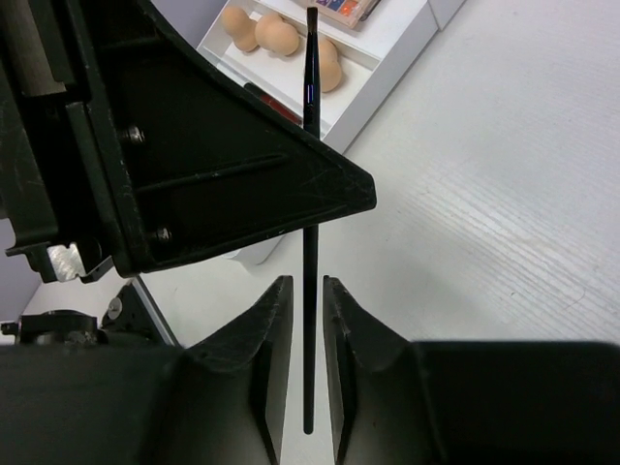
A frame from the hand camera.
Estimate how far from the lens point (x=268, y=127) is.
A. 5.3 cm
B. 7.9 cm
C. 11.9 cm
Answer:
C. 11.9 cm
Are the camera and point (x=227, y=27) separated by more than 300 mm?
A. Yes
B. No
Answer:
A. Yes
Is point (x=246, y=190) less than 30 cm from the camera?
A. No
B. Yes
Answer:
B. Yes
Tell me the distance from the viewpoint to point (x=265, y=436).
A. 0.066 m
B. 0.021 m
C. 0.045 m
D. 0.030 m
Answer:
A. 0.066 m
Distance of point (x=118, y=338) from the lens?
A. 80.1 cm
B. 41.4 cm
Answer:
B. 41.4 cm
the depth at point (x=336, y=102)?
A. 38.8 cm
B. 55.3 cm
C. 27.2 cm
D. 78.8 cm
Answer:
A. 38.8 cm
